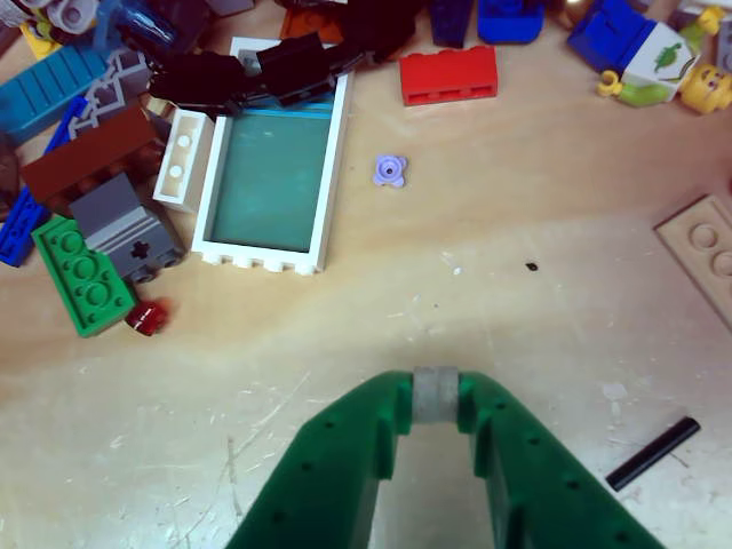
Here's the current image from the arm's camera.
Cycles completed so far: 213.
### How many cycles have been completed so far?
213 cycles

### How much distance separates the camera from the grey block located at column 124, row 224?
Somewhere near 138 mm.

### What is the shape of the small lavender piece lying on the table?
It is shaped like a flower with four rounded petals.

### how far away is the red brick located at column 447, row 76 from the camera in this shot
144 mm, roughly.

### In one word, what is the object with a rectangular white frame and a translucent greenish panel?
Window

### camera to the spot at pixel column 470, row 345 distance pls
135 mm.

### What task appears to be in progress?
Picking up toy bricks

